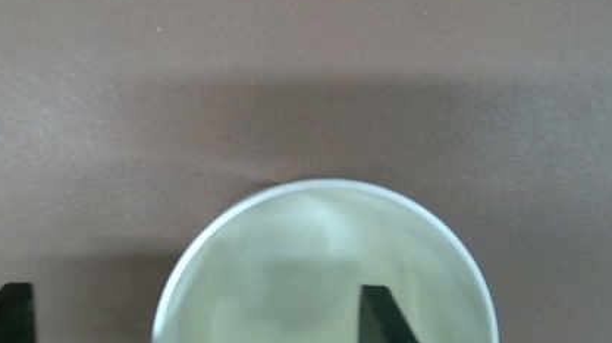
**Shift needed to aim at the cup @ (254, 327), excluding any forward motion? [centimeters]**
2 cm right, then 2 cm down

